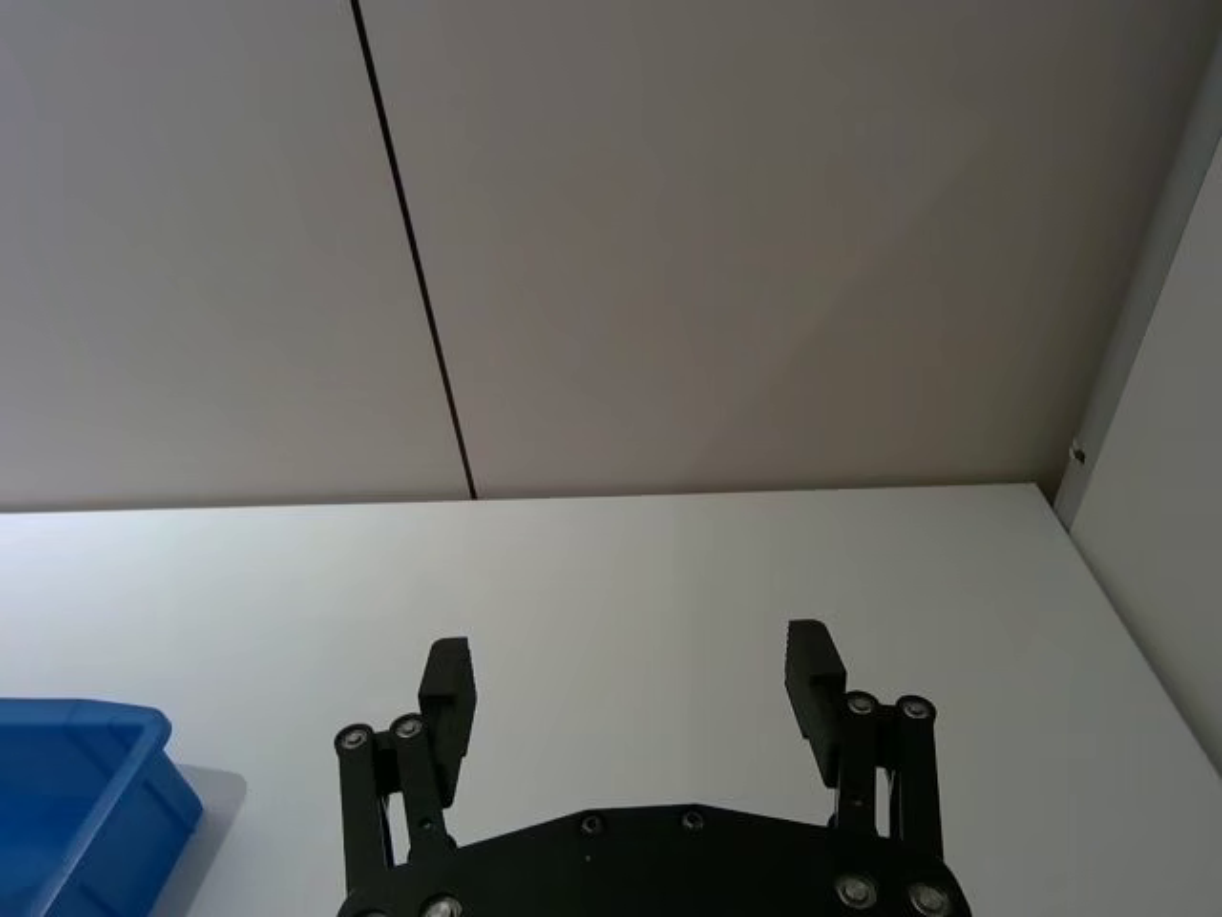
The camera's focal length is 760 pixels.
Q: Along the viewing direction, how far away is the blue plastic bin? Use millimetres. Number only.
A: 322
